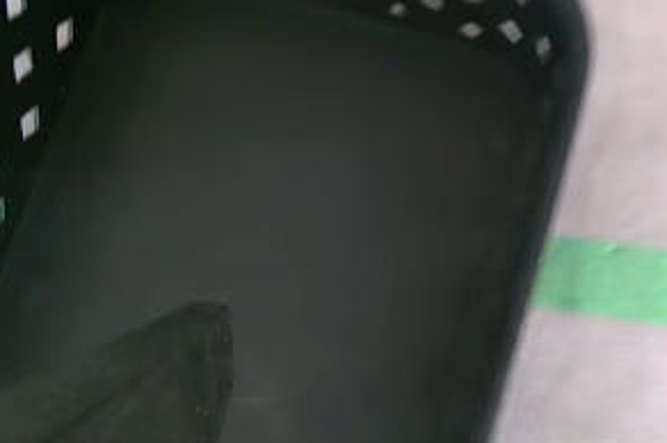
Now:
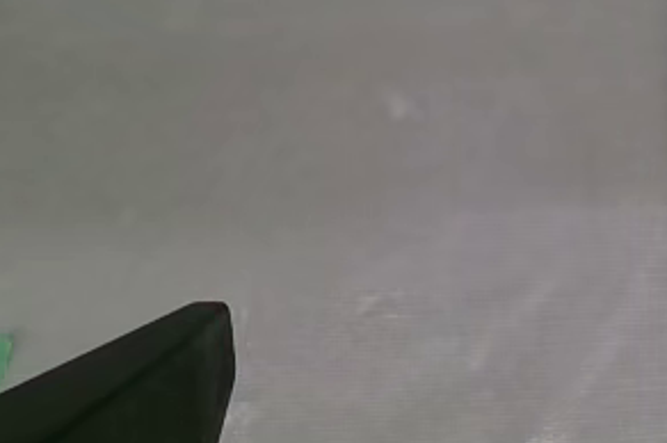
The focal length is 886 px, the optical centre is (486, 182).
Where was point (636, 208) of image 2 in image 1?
out of view
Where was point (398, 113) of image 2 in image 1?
out of view
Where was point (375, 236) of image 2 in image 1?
out of view
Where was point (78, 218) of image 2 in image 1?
out of view
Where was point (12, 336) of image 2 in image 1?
out of view
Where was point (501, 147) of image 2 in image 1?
out of view
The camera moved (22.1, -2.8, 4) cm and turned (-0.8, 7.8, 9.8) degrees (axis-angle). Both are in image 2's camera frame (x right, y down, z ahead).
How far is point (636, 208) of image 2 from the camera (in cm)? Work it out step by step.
In image 1: out of view, so can't triangulate
Depth ≈ 21.7 cm
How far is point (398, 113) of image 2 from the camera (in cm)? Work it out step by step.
In image 1: out of view, so can't triangulate
Depth ≈ 21.7 cm
